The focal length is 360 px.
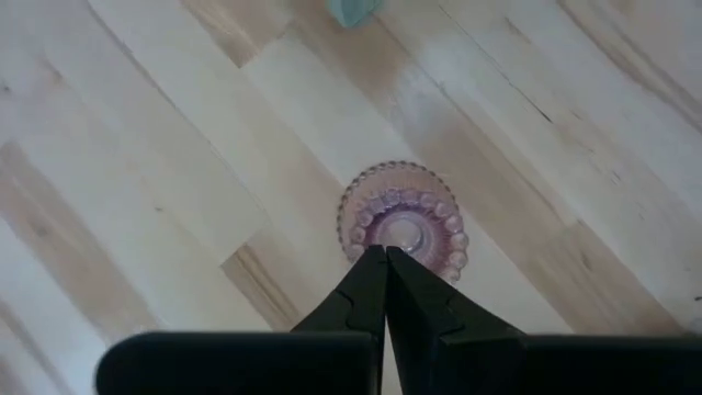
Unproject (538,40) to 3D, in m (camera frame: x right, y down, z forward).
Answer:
(0.101, -0.087, 0.193)

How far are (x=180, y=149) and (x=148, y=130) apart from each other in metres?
0.02

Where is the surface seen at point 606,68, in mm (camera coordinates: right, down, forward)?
(136, -71, 190)

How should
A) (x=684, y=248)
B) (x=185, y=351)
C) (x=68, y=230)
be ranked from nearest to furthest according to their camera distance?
1. (x=185, y=351)
2. (x=684, y=248)
3. (x=68, y=230)

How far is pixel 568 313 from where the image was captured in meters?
0.19

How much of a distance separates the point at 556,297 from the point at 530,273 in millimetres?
19

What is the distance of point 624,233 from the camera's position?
7.48 inches

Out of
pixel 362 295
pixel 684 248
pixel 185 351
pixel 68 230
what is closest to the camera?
pixel 185 351

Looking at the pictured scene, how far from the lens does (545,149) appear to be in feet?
0.64

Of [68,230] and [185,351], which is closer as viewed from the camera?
[185,351]

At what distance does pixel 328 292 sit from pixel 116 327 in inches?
5.29

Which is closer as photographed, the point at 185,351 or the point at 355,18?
the point at 185,351

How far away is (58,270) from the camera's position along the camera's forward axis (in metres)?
0.22

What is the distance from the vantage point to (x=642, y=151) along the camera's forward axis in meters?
0.19

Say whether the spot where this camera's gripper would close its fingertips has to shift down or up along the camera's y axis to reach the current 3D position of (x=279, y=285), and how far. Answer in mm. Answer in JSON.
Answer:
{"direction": "down", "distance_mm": 32}

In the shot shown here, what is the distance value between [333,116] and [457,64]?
0.246 feet

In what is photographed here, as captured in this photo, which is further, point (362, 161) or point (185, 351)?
point (362, 161)

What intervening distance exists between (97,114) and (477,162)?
0.23m

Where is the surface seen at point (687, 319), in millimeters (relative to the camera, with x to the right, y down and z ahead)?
(177, 63, 187)

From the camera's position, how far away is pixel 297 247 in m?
0.21

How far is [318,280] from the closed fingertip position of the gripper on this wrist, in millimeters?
105

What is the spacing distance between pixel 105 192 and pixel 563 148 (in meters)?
0.27

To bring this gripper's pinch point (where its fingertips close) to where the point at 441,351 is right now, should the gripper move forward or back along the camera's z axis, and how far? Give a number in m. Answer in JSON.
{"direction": "back", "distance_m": 0.051}

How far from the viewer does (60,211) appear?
0.22 m

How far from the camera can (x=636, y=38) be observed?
0.19 m

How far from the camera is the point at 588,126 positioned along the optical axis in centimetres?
19.1

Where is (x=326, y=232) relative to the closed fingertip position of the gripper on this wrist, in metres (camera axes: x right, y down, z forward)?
(-0.026, 0.000, 0.096)
